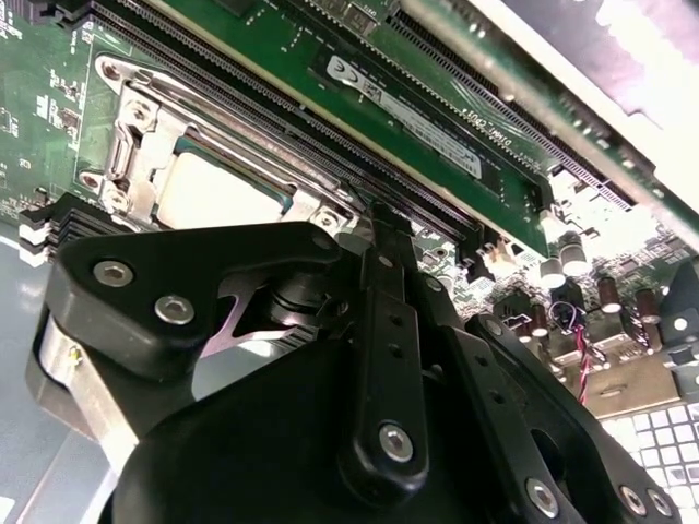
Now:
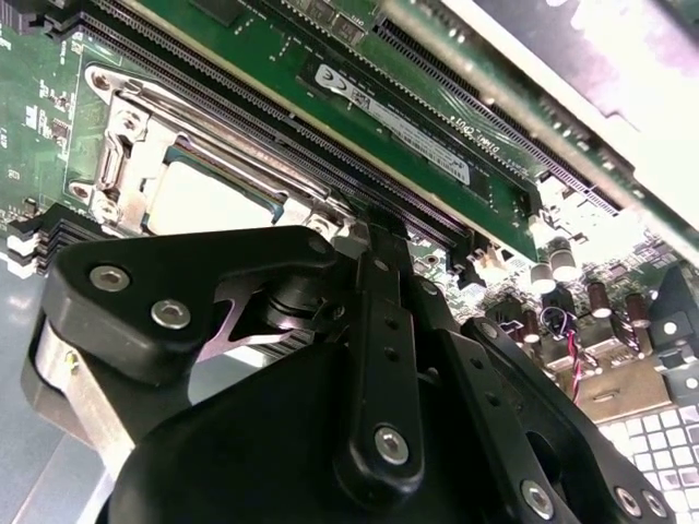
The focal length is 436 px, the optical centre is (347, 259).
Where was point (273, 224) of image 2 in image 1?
[281, 217]
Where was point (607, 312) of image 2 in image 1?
[617, 307]
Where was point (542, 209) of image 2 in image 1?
[553, 203]
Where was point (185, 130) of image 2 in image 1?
[194, 121]
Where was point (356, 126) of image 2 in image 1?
[367, 118]
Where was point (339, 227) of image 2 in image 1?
[348, 219]
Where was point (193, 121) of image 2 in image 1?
[203, 112]
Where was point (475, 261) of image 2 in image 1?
[485, 255]
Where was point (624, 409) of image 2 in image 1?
[631, 405]
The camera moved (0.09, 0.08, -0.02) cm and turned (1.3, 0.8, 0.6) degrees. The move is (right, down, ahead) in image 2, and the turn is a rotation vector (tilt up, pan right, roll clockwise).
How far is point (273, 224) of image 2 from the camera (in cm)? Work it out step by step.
Match in image 1: (281, 217)
Lens distortion: small
With the camera's turn undone = (281, 217) rotated by (-1.3, -0.8, -0.6) degrees = (275, 228)
Disparity in y = 228 − 224 = 4 px, too small to triangulate
Estimated depth ≈ 15.6 cm
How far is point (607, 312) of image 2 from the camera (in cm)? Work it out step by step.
Match in image 1: (617, 307)
Lens distortion: small
With the camera's turn undone = (617, 307) rotated by (-1.3, -0.8, -0.6) degrees = (610, 314)
Disparity in x = 610 − 607 = 3 px, too small to triangulate
Estimated depth ≈ 15.6 cm
